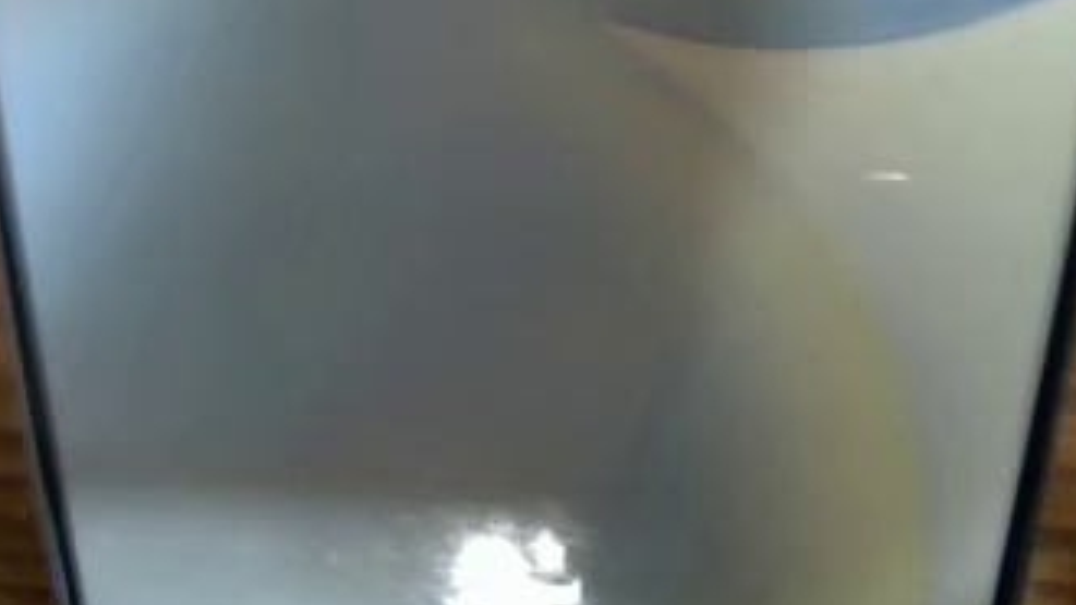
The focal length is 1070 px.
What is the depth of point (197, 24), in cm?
7.2
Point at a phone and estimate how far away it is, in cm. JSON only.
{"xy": [551, 63], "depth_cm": 7.3}
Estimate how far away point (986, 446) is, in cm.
8.5
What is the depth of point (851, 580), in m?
0.088
